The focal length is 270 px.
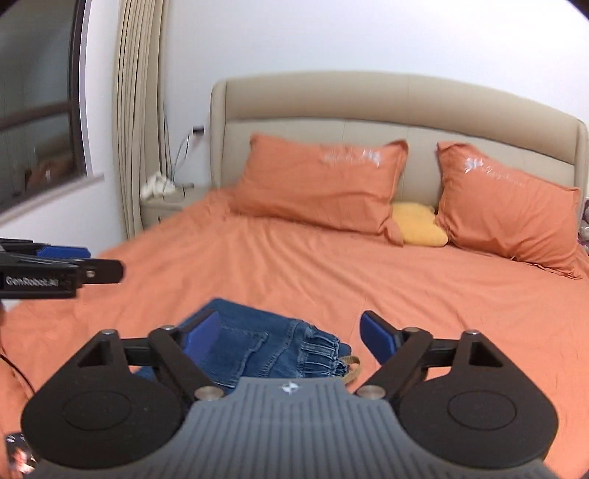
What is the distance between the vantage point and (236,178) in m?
1.321

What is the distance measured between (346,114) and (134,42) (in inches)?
52.86

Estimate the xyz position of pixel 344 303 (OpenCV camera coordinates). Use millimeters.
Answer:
(109, 111, 589)

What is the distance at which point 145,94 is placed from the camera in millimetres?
1284

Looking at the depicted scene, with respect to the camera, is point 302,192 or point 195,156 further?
point 195,156

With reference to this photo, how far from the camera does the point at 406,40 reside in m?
0.898

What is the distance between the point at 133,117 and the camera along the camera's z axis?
1.247 metres

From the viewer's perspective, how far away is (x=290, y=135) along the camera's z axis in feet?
3.834

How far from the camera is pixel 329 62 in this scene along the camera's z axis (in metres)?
1.069

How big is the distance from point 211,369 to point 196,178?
1.410m

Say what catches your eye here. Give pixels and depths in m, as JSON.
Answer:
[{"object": "bed", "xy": [367, 280], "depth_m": 0.671}, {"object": "folded pants", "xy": [258, 342], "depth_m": 0.427}]

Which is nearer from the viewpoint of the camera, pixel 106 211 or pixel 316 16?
pixel 316 16

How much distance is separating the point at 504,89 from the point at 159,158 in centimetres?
194.6

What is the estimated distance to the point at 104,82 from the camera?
3.687 ft

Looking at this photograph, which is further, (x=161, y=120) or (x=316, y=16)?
(x=161, y=120)

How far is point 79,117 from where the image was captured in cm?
110.7

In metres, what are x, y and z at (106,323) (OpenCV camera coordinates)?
(-0.383, 0.145, 0.459)

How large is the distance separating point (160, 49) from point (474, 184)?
188.8 cm
